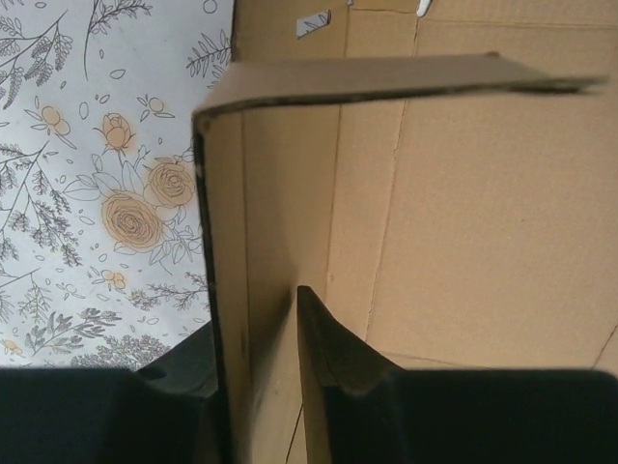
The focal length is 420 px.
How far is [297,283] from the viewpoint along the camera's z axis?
0.15m

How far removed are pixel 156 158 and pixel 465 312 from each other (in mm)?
194

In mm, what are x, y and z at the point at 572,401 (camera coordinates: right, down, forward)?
(20, 13, 33)

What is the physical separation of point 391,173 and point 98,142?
159 millimetres

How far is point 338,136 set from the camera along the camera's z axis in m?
0.20

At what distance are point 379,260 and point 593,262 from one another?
0.346 ft

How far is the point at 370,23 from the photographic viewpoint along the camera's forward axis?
0.17 meters

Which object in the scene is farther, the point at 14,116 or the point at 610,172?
the point at 14,116

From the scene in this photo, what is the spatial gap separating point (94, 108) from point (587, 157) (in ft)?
0.79

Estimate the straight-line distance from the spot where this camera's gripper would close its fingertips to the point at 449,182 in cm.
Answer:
10.7

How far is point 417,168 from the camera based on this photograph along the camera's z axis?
20.4 centimetres

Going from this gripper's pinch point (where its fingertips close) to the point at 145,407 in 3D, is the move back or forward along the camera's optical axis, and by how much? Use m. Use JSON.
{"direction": "back", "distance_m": 0.114}

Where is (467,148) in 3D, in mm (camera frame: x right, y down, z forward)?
(73, -39, 197)

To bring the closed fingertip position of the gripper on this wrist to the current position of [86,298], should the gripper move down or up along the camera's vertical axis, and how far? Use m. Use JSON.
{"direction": "down", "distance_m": 0.027}

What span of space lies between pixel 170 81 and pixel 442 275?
175mm

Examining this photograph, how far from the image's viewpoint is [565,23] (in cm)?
16.7

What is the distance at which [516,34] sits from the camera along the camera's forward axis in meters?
0.17

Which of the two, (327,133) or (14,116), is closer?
(327,133)

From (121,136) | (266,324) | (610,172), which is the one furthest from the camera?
(121,136)

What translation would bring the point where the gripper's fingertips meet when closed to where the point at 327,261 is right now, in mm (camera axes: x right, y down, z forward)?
(21, -4, 84)

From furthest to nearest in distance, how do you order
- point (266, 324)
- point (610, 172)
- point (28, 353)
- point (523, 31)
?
point (28, 353), point (610, 172), point (523, 31), point (266, 324)

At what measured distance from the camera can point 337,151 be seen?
0.669 feet

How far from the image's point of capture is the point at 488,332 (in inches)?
9.74

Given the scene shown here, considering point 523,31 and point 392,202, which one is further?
point 392,202

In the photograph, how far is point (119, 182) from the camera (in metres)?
0.23

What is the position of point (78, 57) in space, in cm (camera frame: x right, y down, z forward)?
(-11.5, -8.7, 19.9)

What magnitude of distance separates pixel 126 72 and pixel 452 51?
15.2cm
